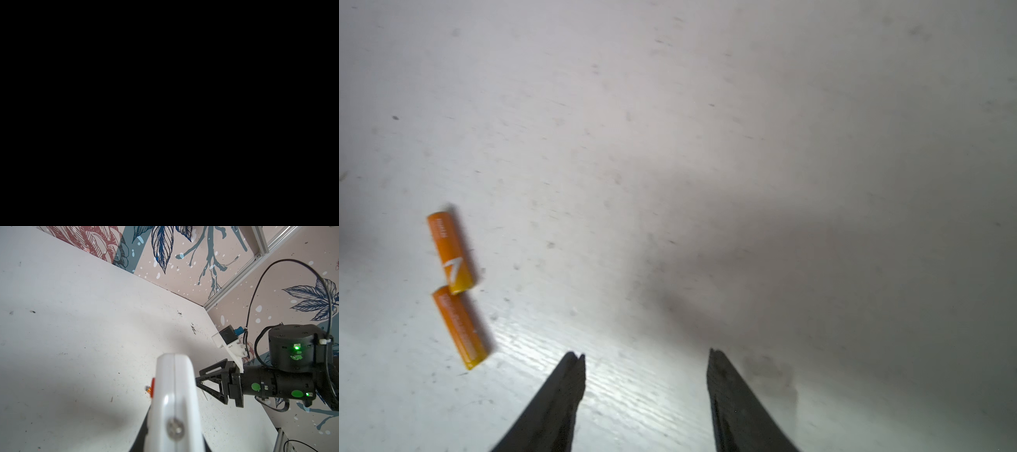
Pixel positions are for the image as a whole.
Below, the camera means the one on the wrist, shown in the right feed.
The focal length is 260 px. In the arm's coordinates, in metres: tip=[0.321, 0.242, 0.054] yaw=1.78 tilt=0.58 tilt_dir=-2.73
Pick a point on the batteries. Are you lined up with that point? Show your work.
Batteries: at (452, 252)
Spot straight below the gripper: (651, 326)
Gap right in the image ≈ -0.106 m
Gap up in the image ≈ 0.037 m
Image right, in the arm's axes = (cos(yaw), sin(yaw)) = (cos(1.78), sin(1.78)) = (-0.208, 0.978)
Image up, in the arm's axes = (-sin(yaw), cos(yaw)) = (-0.978, -0.208)
Move = gap right × image right + gap up × image up = -0.106 × (-0.208, 0.978) + 0.037 × (-0.978, -0.208) = (-0.014, -0.111) m
Target = tip + move = (0.321, 0.242) + (-0.014, -0.111) = (0.307, 0.131) m
Distance to move = √((-0.014)² + (-0.111)²) = 0.112 m
Lined up (within 0.02 m)? 0.112 ≥ 0.02, so no
